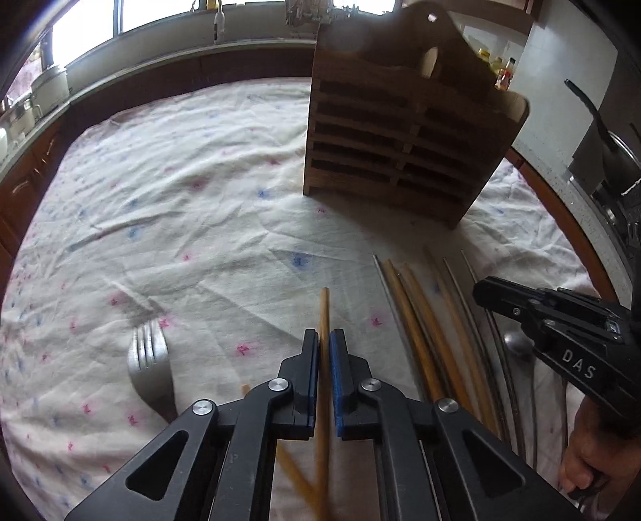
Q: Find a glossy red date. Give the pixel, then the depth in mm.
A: No glossy red date in this image
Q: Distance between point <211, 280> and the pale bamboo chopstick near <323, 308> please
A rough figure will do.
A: 77 millimeters
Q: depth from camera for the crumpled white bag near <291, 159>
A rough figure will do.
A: Not in view
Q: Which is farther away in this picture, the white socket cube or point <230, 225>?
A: Not found
